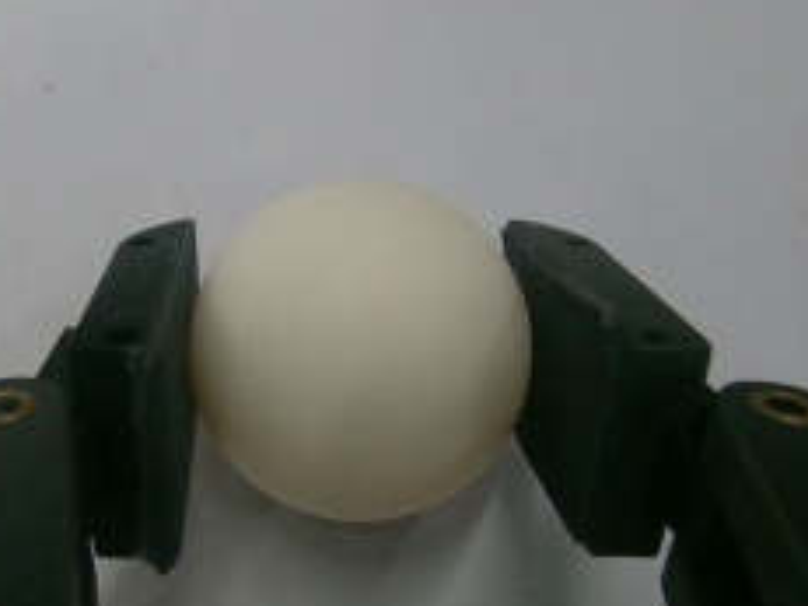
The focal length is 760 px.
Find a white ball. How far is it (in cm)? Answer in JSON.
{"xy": [358, 320], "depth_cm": 6.6}
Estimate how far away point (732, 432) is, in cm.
6.6
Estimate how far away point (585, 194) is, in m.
0.133
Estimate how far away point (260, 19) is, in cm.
14.5
